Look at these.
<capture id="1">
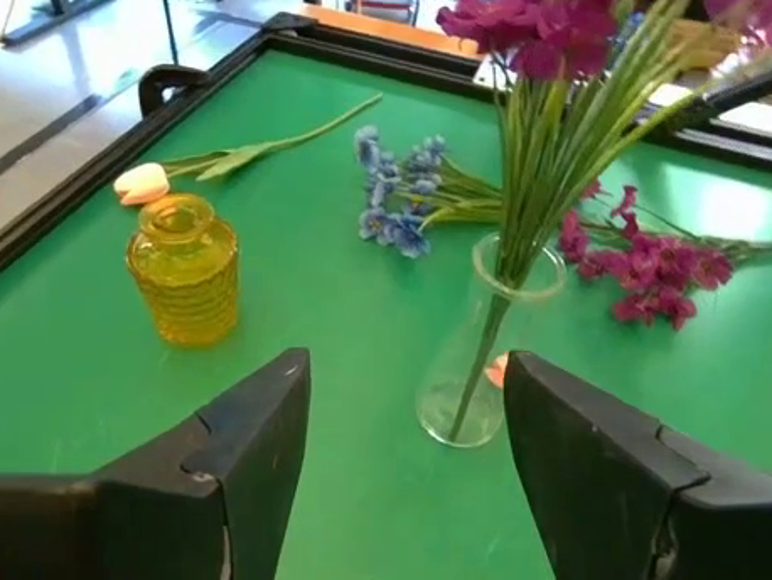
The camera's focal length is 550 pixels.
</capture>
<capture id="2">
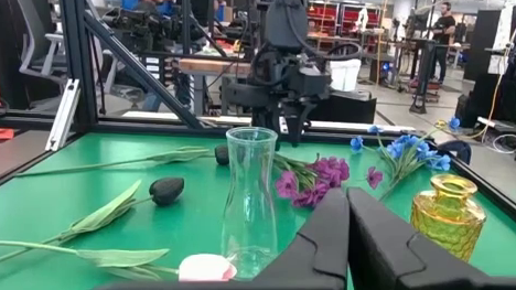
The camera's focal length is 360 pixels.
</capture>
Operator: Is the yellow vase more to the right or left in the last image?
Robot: Right.
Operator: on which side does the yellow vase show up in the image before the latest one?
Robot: Left.
